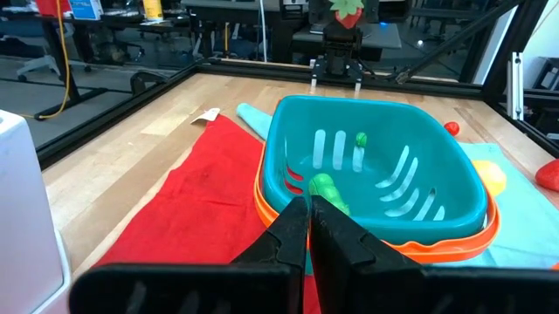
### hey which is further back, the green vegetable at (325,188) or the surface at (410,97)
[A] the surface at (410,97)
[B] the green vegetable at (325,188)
[A] the surface at (410,97)

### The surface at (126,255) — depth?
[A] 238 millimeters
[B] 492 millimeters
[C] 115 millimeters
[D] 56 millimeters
[A] 238 millimeters

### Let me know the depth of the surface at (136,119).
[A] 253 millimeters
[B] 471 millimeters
[B] 471 millimeters

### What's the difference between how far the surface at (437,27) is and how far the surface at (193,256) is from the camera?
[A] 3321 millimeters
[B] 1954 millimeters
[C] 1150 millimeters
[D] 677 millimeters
[A] 3321 millimeters

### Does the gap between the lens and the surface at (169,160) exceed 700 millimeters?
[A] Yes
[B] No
[B] No

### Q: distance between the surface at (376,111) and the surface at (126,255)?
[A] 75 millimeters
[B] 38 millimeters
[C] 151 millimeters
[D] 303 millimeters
[D] 303 millimeters

